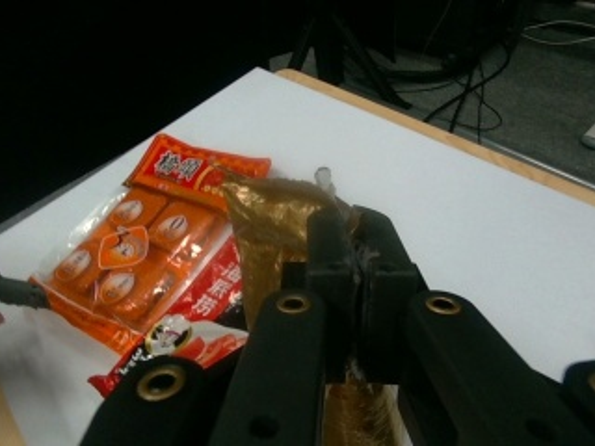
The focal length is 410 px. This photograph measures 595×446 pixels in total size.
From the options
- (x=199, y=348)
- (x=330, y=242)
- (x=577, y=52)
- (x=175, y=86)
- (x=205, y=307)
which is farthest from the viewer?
(x=577, y=52)

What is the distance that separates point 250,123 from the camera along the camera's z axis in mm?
560

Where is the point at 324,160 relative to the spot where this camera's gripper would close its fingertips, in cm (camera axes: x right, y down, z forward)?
(2.2, -8.2, 37.7)

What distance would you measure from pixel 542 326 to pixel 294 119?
377mm

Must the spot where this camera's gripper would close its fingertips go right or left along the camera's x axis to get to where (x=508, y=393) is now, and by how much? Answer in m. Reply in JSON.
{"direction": "right", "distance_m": 0.017}

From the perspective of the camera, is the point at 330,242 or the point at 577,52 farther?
the point at 577,52

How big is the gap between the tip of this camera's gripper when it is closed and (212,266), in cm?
28.9

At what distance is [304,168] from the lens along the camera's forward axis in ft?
1.597

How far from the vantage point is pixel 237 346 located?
0.326 m

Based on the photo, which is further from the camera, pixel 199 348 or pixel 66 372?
pixel 66 372

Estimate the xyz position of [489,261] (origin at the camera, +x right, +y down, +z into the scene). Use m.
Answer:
(0.176, 0.035, 0.367)

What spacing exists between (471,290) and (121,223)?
1.192ft

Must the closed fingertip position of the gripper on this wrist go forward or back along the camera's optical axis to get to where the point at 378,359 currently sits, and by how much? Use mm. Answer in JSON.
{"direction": "back", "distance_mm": 30}

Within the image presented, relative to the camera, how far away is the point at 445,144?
47.5cm

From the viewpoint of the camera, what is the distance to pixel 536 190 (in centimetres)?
40.6

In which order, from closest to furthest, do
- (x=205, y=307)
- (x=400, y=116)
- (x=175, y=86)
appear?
(x=205, y=307)
(x=400, y=116)
(x=175, y=86)

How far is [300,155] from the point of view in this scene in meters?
0.502

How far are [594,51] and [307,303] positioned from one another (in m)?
1.999

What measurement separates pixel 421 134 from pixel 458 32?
3.920 ft

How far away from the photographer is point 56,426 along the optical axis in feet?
1.112

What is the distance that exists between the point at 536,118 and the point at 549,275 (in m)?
1.263

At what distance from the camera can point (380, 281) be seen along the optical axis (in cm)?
7.8

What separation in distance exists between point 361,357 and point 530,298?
31.6 cm

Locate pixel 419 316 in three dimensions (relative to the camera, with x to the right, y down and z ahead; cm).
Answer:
(2.1, 1.6, 7.0)

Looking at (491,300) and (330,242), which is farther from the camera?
(491,300)

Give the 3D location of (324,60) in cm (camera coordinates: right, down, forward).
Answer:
(10.8, -64.9, 160.7)

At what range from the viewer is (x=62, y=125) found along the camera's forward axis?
3.373 feet
